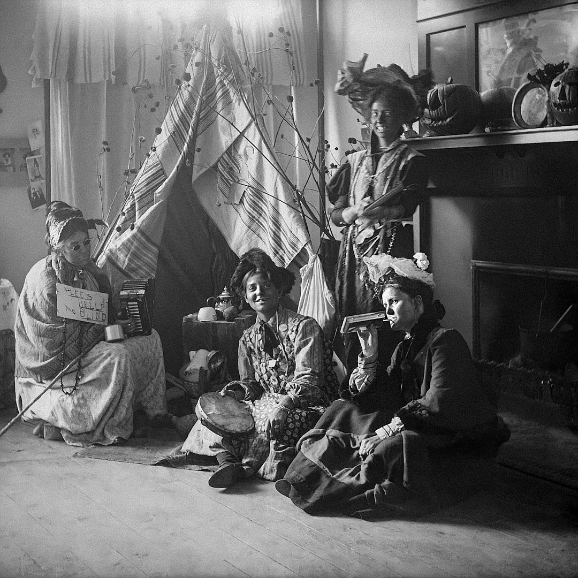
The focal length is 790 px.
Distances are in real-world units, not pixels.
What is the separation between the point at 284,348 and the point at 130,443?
2.65ft

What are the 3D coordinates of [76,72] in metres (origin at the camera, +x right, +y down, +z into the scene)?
(-1.02, -1.04, 3.79)

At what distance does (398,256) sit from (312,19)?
1.28 meters

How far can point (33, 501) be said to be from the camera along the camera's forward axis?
2553mm

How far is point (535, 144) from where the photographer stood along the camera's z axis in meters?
2.51

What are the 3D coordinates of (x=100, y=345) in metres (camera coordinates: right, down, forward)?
(-0.78, 0.23, 3.26)

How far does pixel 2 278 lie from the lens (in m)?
3.82

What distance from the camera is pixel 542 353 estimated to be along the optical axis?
2.57 metres

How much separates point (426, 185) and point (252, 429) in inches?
42.7

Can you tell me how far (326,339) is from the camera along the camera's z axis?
9.27 feet

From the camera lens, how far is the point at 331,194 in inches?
122

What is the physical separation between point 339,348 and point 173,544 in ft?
4.46

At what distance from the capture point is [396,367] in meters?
2.52

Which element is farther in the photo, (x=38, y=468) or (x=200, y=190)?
(x=200, y=190)

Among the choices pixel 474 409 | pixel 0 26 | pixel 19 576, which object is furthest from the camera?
pixel 0 26

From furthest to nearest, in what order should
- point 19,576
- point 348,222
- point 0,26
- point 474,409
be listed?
point 0,26 → point 348,222 → point 474,409 → point 19,576

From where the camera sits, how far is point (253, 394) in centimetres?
287

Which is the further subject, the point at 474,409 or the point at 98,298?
the point at 98,298

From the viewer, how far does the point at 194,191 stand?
146 inches

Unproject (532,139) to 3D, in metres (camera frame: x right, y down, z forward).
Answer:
(0.75, -0.46, 2.44)

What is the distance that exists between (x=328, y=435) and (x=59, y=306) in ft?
4.32

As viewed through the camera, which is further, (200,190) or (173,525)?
(200,190)

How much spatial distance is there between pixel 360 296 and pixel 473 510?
968 mm
